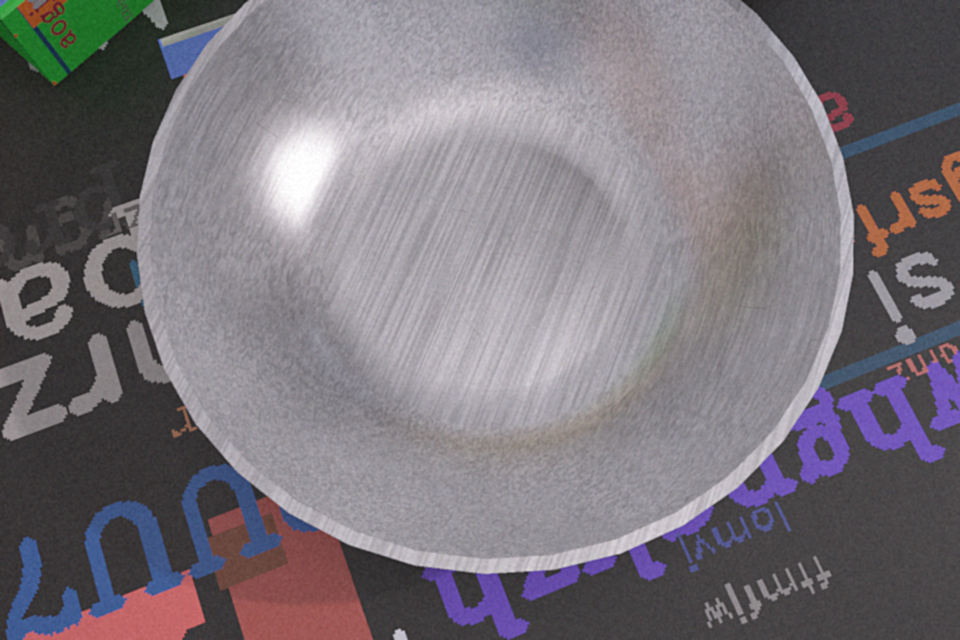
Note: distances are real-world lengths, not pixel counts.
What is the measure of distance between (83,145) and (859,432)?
23.3 cm

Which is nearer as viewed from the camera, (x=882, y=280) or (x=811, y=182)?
(x=811, y=182)

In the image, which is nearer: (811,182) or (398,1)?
(811,182)

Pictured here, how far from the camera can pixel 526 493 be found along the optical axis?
0.234 meters

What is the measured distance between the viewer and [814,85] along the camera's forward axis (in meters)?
0.287

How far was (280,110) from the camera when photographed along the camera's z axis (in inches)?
10.34

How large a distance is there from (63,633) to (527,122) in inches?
7.25

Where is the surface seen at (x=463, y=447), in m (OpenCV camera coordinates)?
(-0.004, 0.033, 0.247)

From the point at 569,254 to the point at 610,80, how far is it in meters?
0.051

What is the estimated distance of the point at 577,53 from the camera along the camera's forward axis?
0.274 m

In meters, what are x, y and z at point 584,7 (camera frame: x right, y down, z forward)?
(0.029, -0.087, 0.268)

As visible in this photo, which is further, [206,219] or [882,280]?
[882,280]

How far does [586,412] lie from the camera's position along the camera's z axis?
25.2cm

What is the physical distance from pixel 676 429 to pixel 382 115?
12.1 cm

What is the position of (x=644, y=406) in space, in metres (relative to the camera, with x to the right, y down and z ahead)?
(0.042, 0.022, 0.247)

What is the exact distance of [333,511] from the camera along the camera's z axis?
0.214m

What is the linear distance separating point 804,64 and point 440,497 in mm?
170

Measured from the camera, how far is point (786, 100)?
245 millimetres

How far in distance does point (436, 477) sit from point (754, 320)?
0.292 feet

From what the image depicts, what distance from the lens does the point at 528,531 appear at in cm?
22.0

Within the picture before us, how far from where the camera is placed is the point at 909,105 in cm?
28.5
